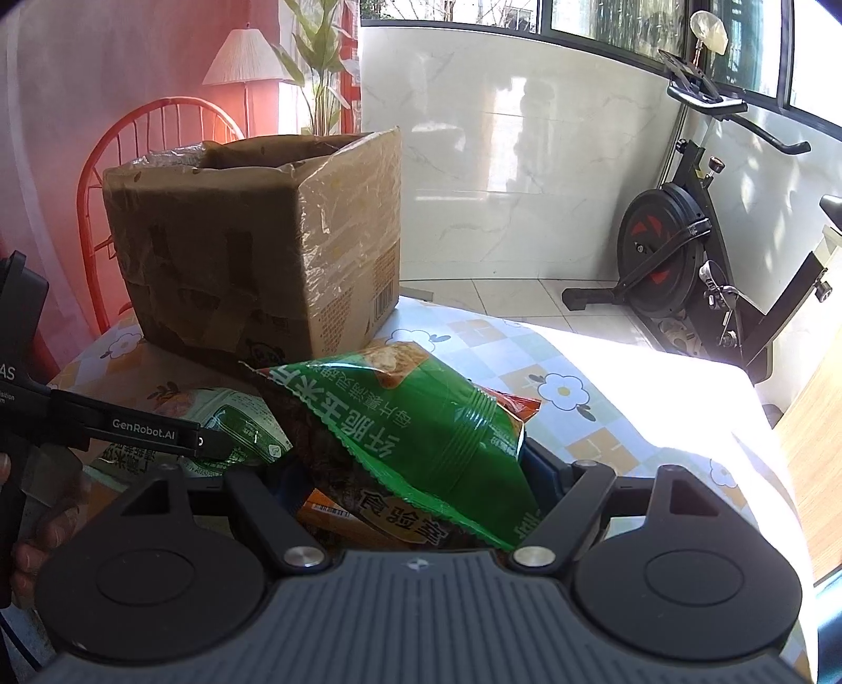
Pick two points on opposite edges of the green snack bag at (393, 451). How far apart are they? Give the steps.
True span: about 5.4 cm
Edge pixels: (349, 512), (453, 370)
Span in pixels = sqrt((453 - 349)^2 + (512 - 370)^2) = 176 px
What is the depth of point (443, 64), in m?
1.06
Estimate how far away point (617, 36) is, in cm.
105.7
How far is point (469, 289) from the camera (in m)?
1.52
